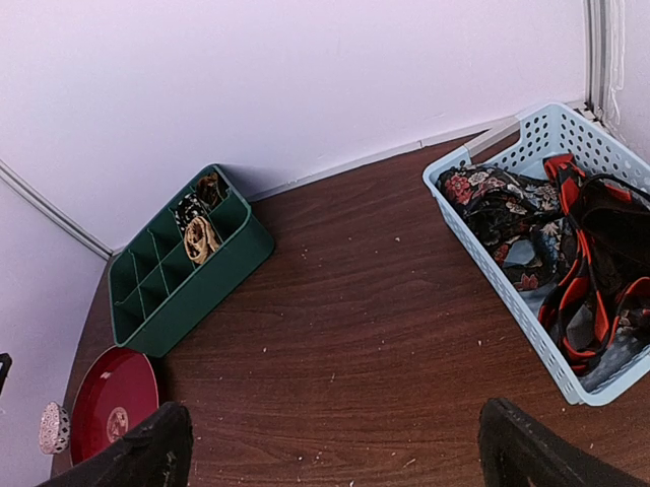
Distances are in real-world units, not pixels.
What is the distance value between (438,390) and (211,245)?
0.358m

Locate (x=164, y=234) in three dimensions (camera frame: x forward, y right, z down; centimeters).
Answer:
(62.2, -32.3, -1.1)

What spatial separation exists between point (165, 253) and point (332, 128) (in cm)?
38.0

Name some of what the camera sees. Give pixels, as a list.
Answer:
- dark floral tie (503, 218)
- light blue basket (508, 294)

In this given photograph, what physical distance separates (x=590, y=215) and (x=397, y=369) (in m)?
0.259

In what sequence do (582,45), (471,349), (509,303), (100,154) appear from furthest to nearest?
(100,154)
(582,45)
(471,349)
(509,303)

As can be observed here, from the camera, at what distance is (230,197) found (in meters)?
0.543

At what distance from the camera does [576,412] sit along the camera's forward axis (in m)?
0.234

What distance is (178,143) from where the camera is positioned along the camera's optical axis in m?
0.569

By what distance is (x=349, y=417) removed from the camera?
334 millimetres

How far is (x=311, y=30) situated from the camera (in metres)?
0.410

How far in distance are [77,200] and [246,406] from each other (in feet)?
2.215

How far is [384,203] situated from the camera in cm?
48.4

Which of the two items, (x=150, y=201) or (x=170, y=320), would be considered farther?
(x=150, y=201)

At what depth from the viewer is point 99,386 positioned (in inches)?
21.04

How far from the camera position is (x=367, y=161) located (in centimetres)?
55.2

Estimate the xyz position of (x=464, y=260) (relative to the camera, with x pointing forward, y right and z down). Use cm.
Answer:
(38.0, 15.7, 2.3)
